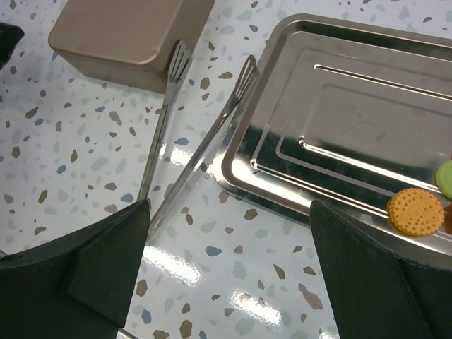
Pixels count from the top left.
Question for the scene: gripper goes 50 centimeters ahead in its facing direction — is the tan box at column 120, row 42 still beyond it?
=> no
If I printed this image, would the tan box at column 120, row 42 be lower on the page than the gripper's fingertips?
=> no
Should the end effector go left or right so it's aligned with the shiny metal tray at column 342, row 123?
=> right
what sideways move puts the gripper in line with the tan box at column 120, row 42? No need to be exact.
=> left: 14 centimeters
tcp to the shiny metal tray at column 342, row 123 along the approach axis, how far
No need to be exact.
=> ~17 centimeters
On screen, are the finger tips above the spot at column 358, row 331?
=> yes
